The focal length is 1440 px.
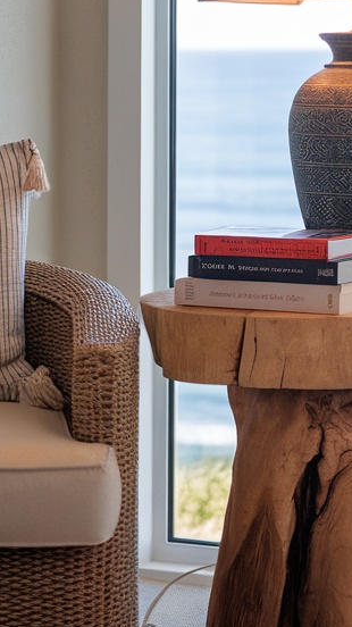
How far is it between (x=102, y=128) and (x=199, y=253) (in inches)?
36.1

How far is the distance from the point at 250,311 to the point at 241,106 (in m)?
0.97

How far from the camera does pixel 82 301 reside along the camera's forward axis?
2.27m

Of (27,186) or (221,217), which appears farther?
(221,217)

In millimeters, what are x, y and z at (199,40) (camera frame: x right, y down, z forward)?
(51, -587, 3060)

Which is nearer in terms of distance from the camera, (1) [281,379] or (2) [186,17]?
(1) [281,379]

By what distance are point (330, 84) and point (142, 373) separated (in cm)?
100

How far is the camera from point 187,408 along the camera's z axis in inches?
125

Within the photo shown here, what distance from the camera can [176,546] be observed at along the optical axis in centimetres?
319

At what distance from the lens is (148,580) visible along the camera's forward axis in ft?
10.2

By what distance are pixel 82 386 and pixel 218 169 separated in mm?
1144

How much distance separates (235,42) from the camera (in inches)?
119

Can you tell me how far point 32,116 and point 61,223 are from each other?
0.83ft

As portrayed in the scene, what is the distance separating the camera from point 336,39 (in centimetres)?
233

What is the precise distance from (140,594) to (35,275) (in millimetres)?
882

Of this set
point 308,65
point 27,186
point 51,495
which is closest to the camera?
point 51,495

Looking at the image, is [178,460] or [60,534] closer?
[60,534]

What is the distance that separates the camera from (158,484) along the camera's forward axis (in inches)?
126

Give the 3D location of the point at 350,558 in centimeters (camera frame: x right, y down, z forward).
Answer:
(26, 37, 224)

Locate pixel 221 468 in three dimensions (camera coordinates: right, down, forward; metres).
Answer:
(0.10, 0.33, 3.18)

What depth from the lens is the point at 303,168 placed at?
232 cm

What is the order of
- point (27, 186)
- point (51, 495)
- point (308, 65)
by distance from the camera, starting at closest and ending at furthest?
point (51, 495) < point (27, 186) < point (308, 65)

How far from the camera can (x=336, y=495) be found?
7.39ft
